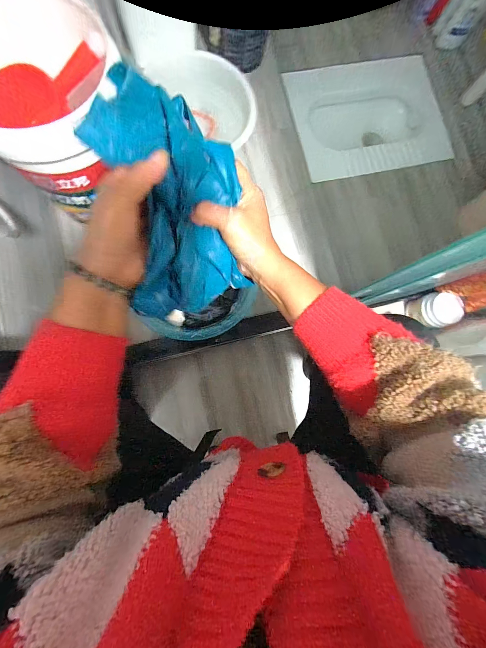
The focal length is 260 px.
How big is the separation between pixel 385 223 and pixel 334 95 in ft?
1.830

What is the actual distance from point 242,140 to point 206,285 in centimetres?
73.7

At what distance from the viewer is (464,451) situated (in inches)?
7.32

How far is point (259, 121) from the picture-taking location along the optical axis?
2.929 ft

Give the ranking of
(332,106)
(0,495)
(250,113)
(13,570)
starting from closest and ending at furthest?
(13,570) → (0,495) → (250,113) → (332,106)

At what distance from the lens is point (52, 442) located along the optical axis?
0.214m

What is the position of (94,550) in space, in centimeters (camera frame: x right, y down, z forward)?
(-9.8, 15.0, 17.4)

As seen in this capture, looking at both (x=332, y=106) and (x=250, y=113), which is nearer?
(x=250, y=113)

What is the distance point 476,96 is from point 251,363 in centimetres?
128.6

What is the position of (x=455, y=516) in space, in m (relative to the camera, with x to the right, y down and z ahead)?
(0.128, 0.116, 0.160)

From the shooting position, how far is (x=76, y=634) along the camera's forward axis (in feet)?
0.452

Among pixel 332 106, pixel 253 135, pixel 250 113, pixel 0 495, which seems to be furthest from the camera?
pixel 332 106

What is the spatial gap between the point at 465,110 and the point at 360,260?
0.787 meters

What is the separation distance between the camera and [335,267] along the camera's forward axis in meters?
0.854

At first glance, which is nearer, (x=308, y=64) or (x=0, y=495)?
(x=0, y=495)

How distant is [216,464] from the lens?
244mm

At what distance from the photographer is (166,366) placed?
2.432 ft

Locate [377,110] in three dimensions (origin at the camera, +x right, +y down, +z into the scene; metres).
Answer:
(0.520, -0.827, 1.022)

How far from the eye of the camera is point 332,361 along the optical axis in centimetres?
27.0

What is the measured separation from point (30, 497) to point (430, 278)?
92.4cm

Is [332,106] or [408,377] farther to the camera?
[332,106]

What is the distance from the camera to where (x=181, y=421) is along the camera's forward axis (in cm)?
73.3
